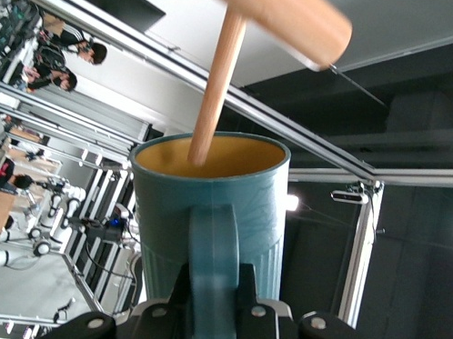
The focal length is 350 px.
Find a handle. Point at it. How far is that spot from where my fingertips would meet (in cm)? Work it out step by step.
Where the fingertips would meet: at (217, 283), depth ≈ 16.4 cm
Handle: at (213, 224), depth ≈ 13.1 cm
Ahead = object depth − fingertip depth = 13.1 − 16.4 = -3.3 cm
Right of the fingertips ≈ 0.1 cm
Down from the fingertips ≈ -3.5 cm
Straight-line distance = √(ahead² + right² + down²) = √((-3.3)² + 0.1² + (-3.5)²) = 4.8 cm
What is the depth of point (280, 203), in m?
0.15
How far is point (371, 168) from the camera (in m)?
1.11
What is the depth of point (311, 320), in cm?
11.0
